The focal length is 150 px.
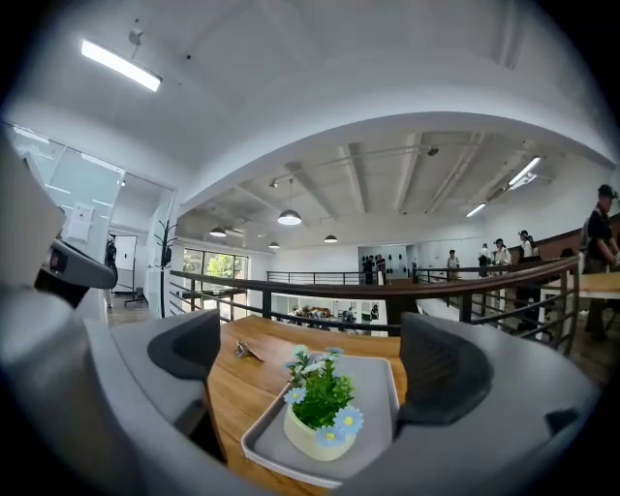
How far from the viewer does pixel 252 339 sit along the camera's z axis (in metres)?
0.58

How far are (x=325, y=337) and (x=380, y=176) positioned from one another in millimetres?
4629

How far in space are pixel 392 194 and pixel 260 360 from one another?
5.85m

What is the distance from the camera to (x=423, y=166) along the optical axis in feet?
9.92

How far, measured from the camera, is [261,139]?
1435 millimetres

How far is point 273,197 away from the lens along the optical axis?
508.3 cm

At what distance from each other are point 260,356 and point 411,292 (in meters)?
0.78

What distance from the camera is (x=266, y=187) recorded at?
441.8 cm

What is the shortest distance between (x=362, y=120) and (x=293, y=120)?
746 mm

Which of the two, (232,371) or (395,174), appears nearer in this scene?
(232,371)

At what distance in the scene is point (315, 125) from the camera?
1.11 metres

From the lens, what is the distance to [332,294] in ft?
2.86

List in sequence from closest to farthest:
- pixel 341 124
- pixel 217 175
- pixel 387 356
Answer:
pixel 387 356 < pixel 341 124 < pixel 217 175

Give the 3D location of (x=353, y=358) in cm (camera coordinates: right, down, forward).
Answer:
(15.6, 39.6, 41.4)

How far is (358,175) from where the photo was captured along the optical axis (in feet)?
13.20

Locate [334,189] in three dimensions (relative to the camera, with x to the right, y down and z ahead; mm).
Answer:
(928, -1841, 4804)

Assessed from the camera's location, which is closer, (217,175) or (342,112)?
(342,112)

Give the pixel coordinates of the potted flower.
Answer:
(319,408)
